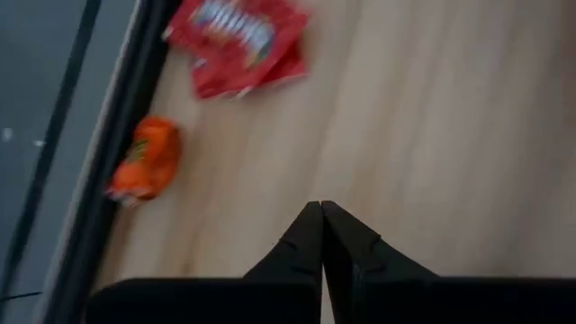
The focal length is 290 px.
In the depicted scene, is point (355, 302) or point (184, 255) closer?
point (355, 302)

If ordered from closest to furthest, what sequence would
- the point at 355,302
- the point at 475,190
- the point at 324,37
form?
the point at 355,302 → the point at 475,190 → the point at 324,37

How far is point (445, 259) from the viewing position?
0.580ft

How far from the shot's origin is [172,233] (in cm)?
20.9

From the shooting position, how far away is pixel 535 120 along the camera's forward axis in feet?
0.567

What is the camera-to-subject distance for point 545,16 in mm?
175

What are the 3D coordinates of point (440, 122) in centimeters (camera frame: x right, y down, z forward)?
(9.5, -2.6, 18.2)

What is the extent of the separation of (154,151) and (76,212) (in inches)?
2.95

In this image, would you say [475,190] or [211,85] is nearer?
[475,190]

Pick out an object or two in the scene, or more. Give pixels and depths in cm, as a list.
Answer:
- orange candy (144, 169): 18.9 cm
- red candy pack (241, 40): 19.0 cm

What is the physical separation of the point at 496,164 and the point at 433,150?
0.037 m

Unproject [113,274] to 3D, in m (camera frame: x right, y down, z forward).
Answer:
(-0.131, 0.082, 0.215)

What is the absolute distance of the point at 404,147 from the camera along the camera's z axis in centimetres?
18.5

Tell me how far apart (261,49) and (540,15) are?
0.172 meters

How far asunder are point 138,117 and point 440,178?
210 millimetres

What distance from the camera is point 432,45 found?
0.186m

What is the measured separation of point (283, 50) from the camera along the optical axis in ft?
0.620

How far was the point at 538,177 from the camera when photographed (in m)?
0.171
